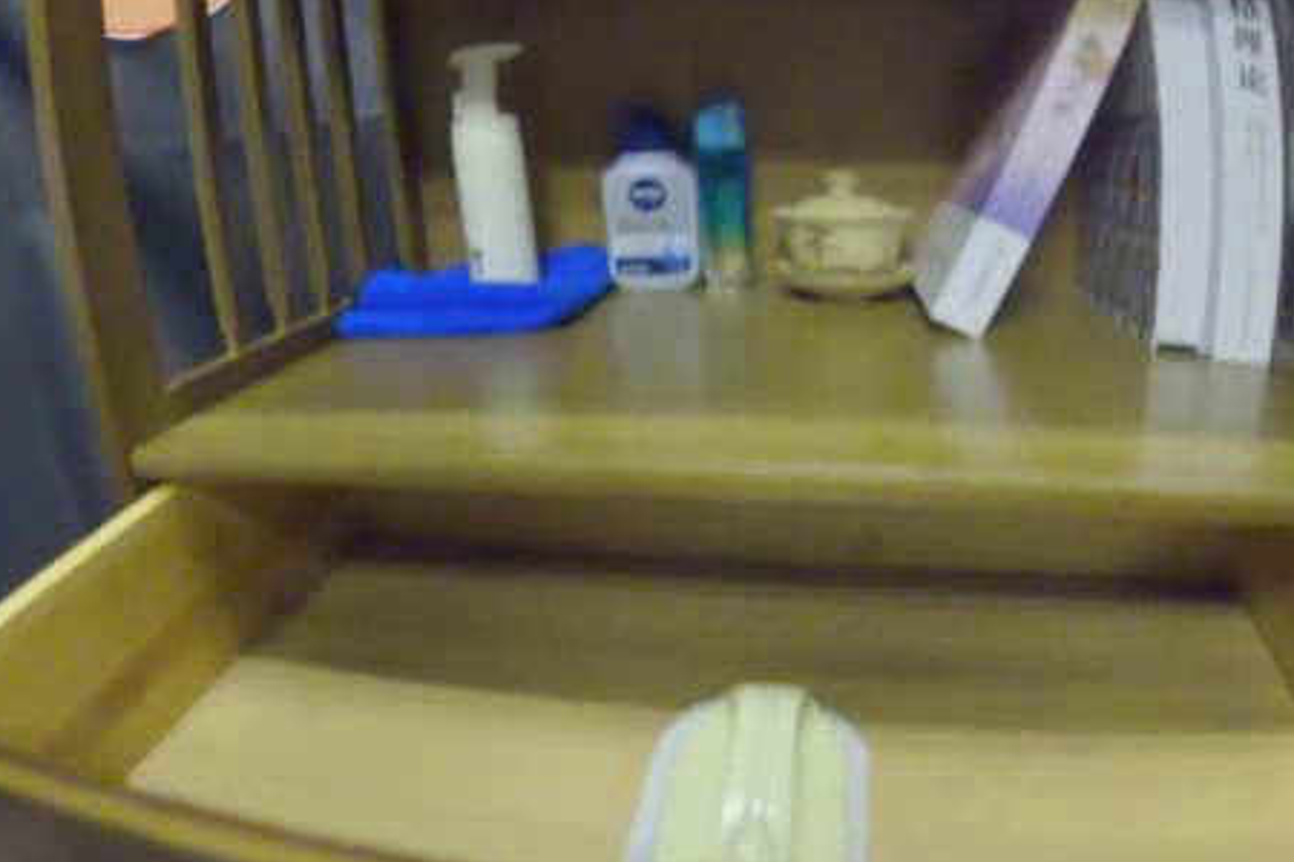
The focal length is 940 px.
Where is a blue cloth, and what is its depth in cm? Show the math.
Pixel: (418, 303)
Endpoints: (341, 315), (606, 281)
Apparent size = sqrt((606 - 341)^2 + (315 - 281)^2) = 267 px
Actual size ≈ 16.0 cm
Depth = focal length * actual size / apparent size = 940 * 16.0 / 267 = 56.3 cm
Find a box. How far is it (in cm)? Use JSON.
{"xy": [1007, 182], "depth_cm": 38.2}
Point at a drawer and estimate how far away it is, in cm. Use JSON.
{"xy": [1263, 857], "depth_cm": 23.9}
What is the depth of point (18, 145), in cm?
94.7
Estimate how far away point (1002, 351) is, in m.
0.405
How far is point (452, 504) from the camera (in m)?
0.491
